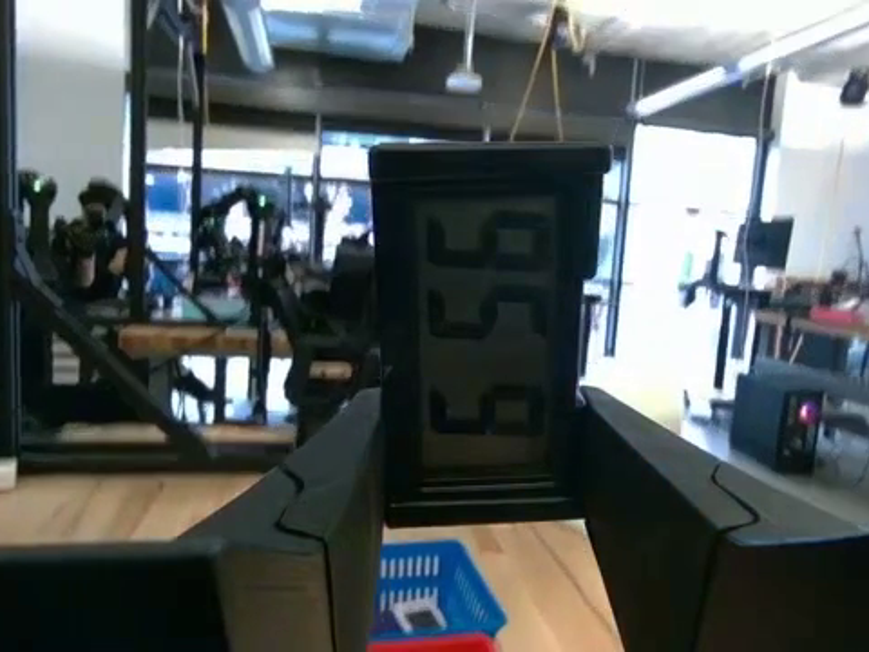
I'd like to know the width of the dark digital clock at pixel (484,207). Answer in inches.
approx. 1.2 in
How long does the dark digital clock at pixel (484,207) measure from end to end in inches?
approx. 2.1 in
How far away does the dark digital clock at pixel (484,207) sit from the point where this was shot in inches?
approx. 3.4 in
